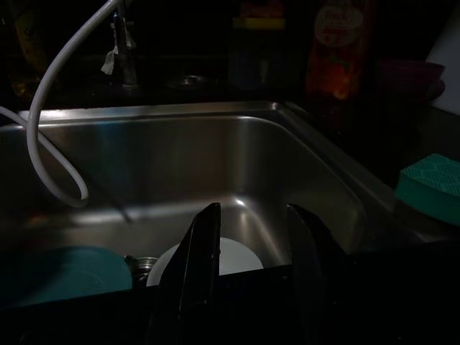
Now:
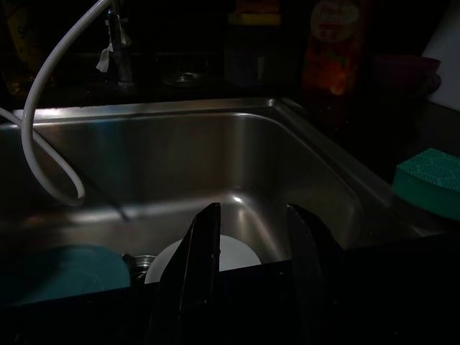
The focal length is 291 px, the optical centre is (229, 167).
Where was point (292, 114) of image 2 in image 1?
[295, 118]
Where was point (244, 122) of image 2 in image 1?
[247, 125]
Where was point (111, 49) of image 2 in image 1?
[116, 52]
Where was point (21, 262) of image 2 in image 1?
[23, 262]
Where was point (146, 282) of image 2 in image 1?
[148, 284]
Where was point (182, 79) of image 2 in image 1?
[186, 82]
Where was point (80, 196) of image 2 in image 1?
[83, 197]
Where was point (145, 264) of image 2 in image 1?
[147, 266]
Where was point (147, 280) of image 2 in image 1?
[149, 283]
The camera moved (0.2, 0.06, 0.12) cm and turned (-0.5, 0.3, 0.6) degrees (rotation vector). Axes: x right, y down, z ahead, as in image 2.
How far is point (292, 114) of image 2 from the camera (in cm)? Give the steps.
In image 1: (295, 118)
Lens distortion: small
Corrected for the turn = (295, 118) rotated by (0.5, -0.3, -0.6) degrees = (293, 115)
Parallax in x = 293 − 292 = 1 px, too small to triangulate
Depth by eye ≈ 47.6 cm
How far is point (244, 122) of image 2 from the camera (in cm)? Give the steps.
In image 1: (247, 125)
Lens distortion: small
Corrected for the turn = (247, 125) rotated by (0.5, -0.3, -0.6) degrees = (245, 122)
Parallax in x = 245 − 244 = 1 px, too small to triangulate
Depth by eye ≈ 51.4 cm
